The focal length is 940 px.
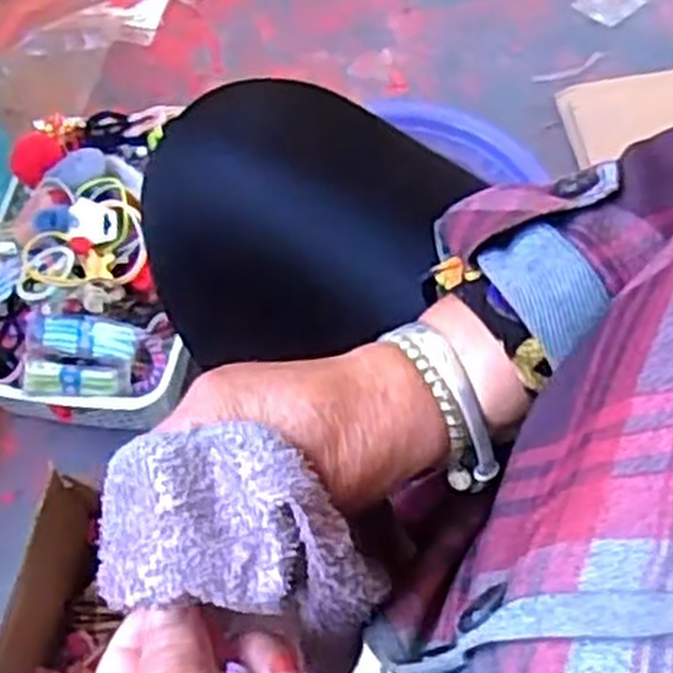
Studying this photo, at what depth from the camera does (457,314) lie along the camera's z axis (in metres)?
0.33

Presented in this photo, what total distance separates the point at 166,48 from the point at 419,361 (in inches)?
35.02

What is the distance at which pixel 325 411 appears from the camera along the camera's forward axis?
298 mm

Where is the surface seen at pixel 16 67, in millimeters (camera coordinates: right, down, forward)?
(-370, -311, 1066)

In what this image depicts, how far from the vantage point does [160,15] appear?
112.9cm

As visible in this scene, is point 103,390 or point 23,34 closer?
point 103,390

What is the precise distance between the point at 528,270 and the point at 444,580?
109mm

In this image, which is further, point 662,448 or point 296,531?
point 296,531

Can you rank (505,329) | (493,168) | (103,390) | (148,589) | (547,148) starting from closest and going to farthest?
(148,589)
(505,329)
(103,390)
(493,168)
(547,148)

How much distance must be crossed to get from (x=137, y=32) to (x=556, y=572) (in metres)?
1.03

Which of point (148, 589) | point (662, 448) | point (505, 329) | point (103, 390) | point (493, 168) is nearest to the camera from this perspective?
point (662, 448)

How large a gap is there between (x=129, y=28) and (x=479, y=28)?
1.369ft

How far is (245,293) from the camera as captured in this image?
427 mm

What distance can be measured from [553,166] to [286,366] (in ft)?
2.54

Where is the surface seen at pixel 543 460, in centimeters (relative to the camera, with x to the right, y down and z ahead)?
(5.8, 3.5, 26.5)

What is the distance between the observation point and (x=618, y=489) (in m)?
0.21

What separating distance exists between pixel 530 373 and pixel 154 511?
0.13 meters

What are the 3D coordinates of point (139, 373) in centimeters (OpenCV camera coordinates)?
(-16.3, 3.1, 77.3)

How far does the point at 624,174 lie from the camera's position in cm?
34.4

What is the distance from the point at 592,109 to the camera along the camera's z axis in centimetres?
102.3

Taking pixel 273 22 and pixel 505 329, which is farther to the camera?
pixel 273 22

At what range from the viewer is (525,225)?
0.33m

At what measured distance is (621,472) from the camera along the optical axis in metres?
0.22
